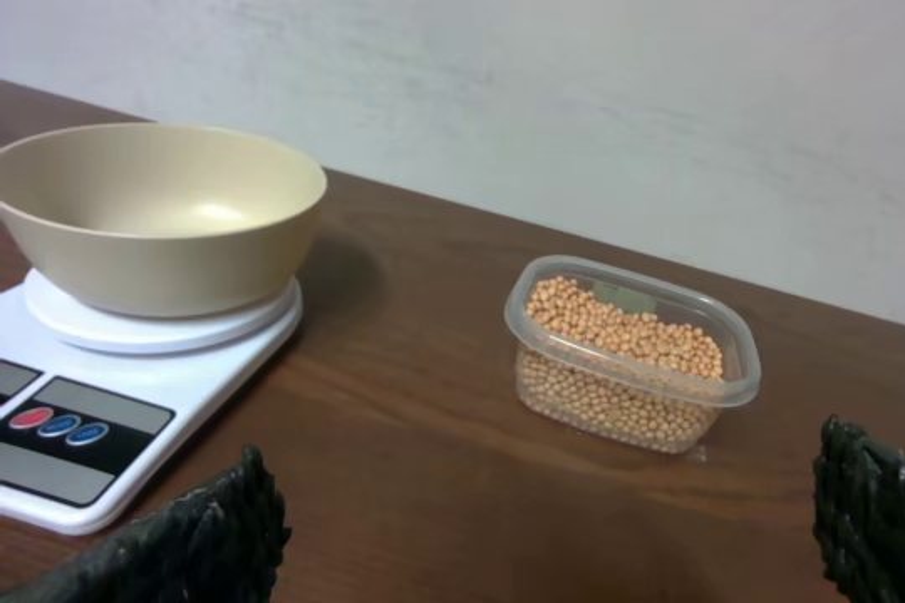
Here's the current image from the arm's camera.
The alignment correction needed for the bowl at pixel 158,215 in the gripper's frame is 10.2 inches to the left and 1.2 inches down.
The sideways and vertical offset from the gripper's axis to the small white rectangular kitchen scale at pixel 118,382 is 8.4 inches to the left and 3.3 inches down.
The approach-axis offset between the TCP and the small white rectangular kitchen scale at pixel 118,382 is 6.3 inches.
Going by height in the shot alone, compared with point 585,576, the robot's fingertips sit higher.
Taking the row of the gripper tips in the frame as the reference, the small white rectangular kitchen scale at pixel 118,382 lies above it.
